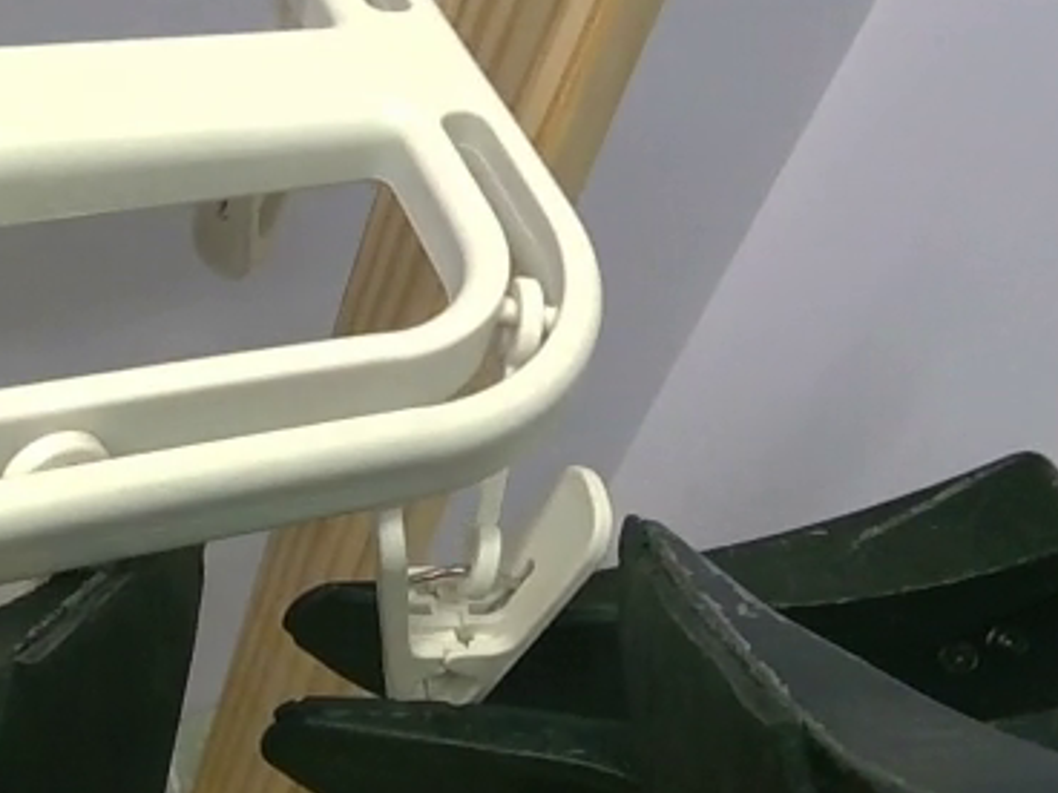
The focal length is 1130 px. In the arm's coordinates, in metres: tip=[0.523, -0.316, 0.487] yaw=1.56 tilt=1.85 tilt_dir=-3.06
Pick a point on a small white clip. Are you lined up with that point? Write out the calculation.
Small white clip: at (461, 627)
Where the gripper would land if lowered straight down: (408, 537)
Offset right in the image ~ 0.013 m
Offset up in the image ~ 0.004 m
Image right, in the arm's axes = (cos(yaw), sin(yaw)) = (cos(1.56), sin(1.56)) = (0.011, 1.000)
Image up, in the arm's axes = (-sin(yaw), cos(yaw)) = (-1.000, 0.011)
Move = offset right * image right + offset up * image up = 0.013 * (0.011, 1.000) + 0.004 * (-1.000, 0.011) = (-0.004, 0.013) m
Goal = tip + move = (0.523, -0.316) + (-0.004, 0.013) = (0.519, -0.303) m
Length of the move = sqrt((-0.004)**2 + 0.013**2) = 0.014 m
Lined up (within 0.02 m)? 0.014 < 0.02, so yes
